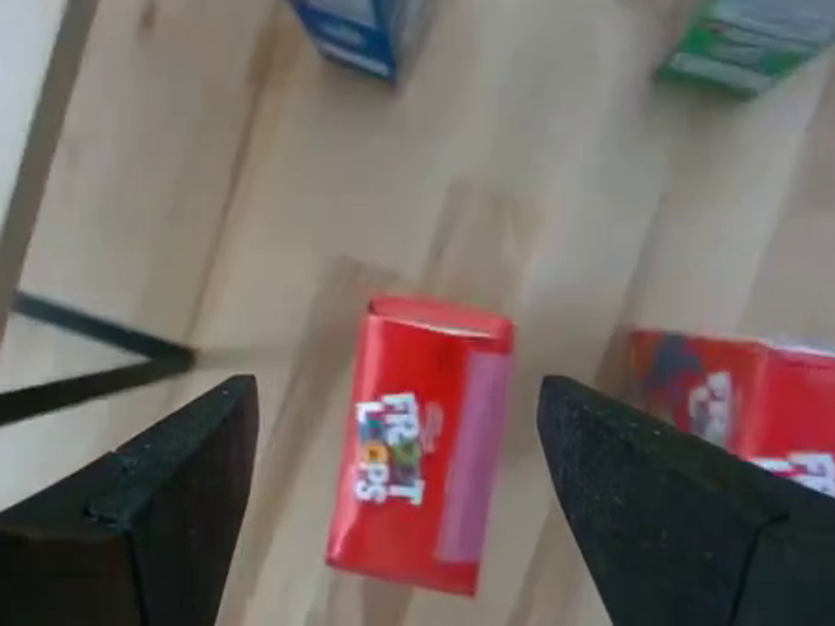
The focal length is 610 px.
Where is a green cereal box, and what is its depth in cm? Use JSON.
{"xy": [791, 0], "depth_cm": 17.8}
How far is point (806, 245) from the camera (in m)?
0.248
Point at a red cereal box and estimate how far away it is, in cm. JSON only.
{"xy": [434, 352], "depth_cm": 15.4}
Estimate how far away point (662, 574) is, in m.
0.072
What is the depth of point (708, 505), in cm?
6.4
